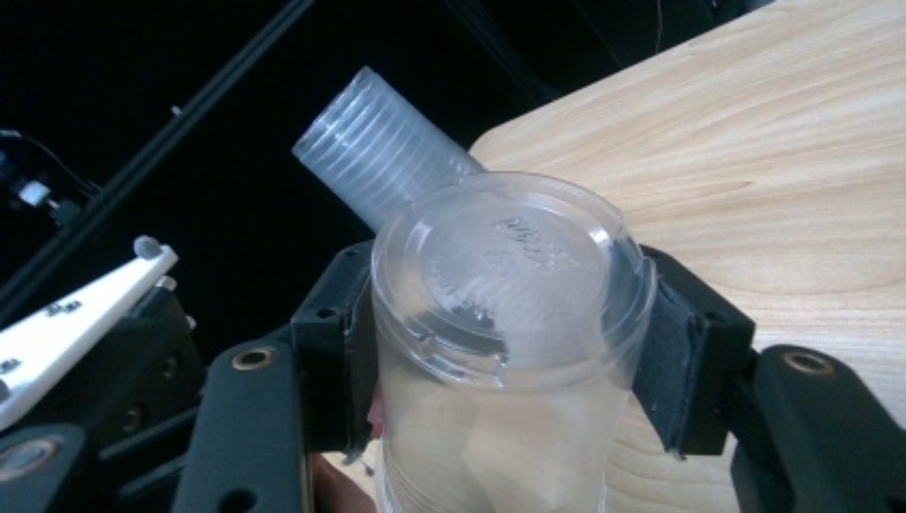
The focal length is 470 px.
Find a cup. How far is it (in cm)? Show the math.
Pixel: (513, 272)
Endpoints: (379, 343), (639, 343)
Span in pixels = 639 − 379 = 260 px
True span ≈ 4.7 cm
Distance from the camera = focal length × true span / span in pixels = 470 × 4.7 / 260 = 8.5 cm
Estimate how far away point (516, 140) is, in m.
0.552
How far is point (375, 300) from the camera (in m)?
0.086
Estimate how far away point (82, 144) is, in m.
1.081
